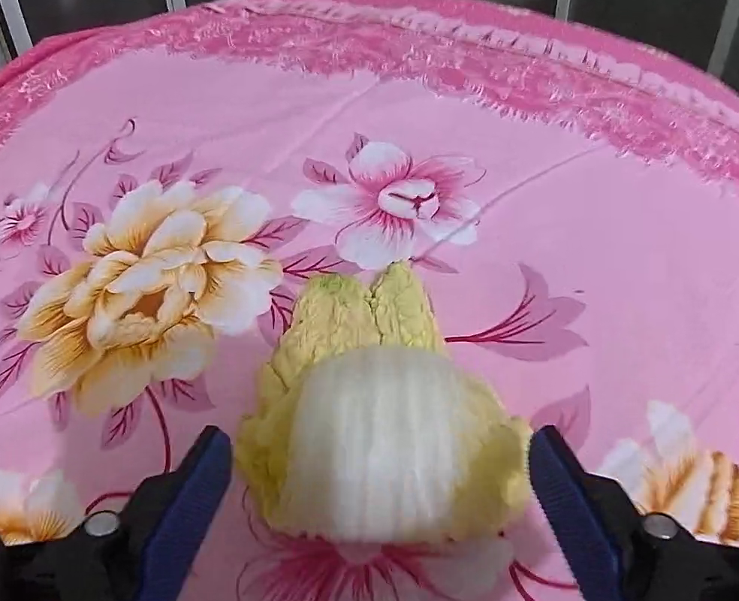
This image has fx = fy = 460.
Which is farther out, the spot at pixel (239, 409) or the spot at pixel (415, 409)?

spot at pixel (239, 409)

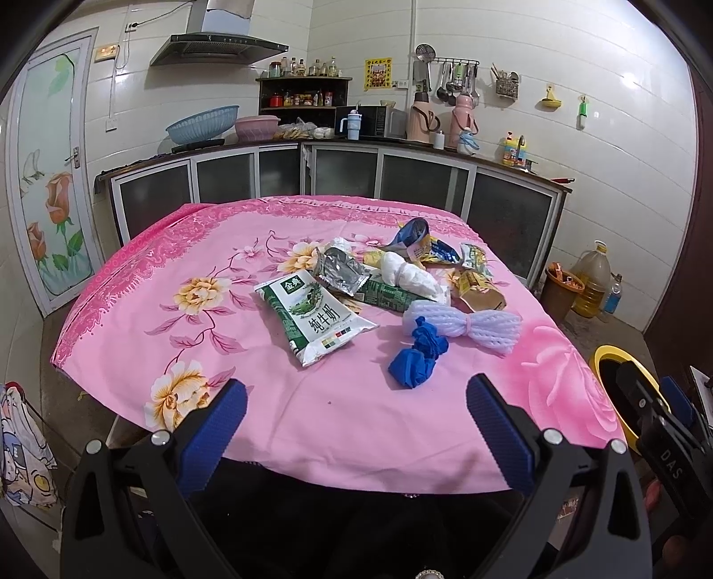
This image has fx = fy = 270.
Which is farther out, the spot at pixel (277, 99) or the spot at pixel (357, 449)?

spot at pixel (277, 99)

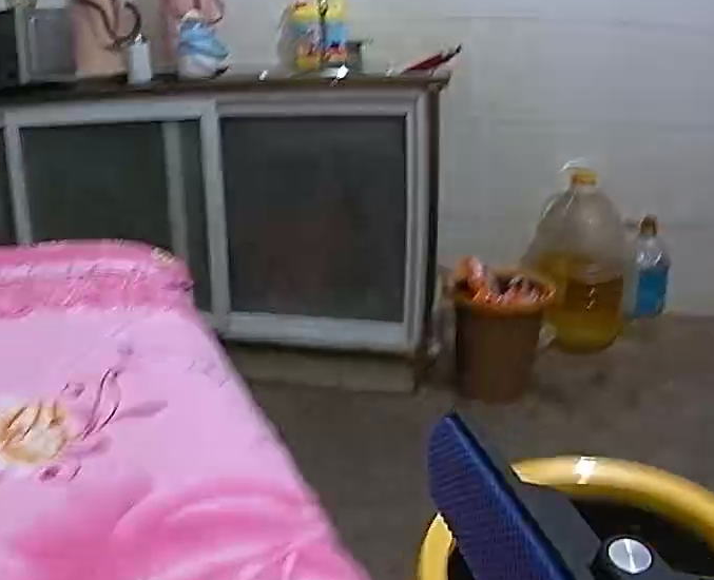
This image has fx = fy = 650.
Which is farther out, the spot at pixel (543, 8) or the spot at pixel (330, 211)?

spot at pixel (543, 8)

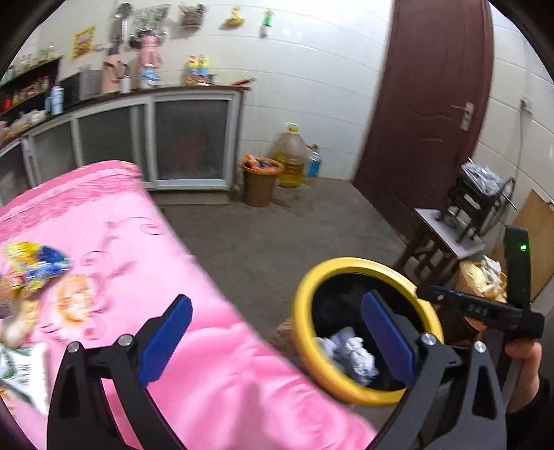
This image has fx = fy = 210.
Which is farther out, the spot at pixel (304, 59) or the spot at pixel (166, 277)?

spot at pixel (304, 59)

